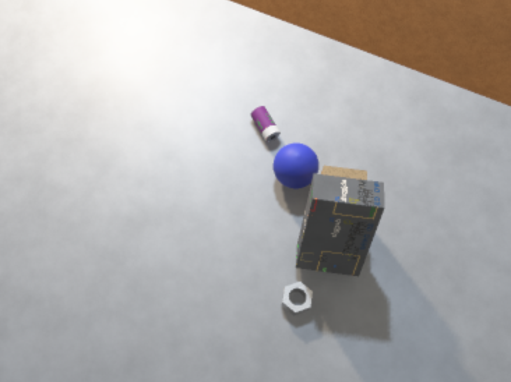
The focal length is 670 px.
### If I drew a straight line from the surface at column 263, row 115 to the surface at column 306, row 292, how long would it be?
28.0 centimetres

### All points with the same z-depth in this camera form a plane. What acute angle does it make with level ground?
24°

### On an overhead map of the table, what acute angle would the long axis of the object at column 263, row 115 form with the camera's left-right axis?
62°

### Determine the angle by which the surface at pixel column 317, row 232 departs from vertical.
19°

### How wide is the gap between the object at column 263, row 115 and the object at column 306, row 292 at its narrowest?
22.7 centimetres

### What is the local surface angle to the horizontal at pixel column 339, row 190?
19°

